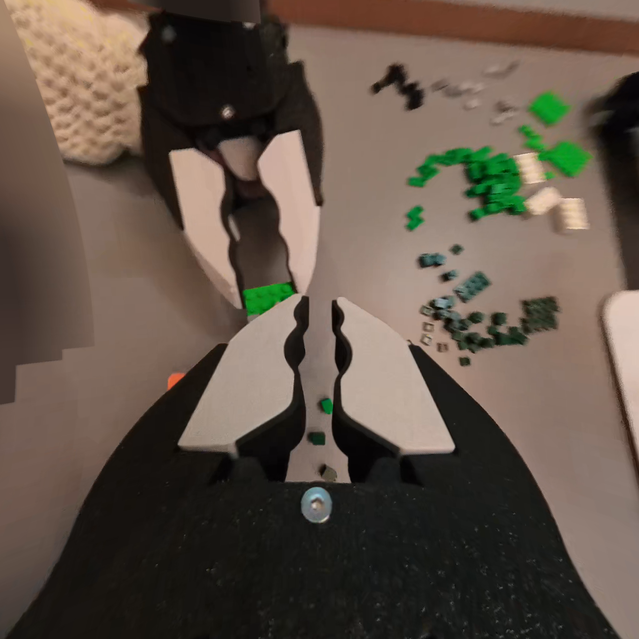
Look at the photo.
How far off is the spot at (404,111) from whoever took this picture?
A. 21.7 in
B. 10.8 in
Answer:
B
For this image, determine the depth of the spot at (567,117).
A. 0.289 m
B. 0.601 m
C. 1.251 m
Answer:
A
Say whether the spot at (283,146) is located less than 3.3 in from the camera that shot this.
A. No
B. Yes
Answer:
A
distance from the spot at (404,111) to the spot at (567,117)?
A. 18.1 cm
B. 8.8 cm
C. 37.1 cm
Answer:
A
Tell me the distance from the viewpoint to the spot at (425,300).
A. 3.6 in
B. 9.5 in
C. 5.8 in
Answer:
B
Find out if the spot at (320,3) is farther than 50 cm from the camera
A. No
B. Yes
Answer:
A
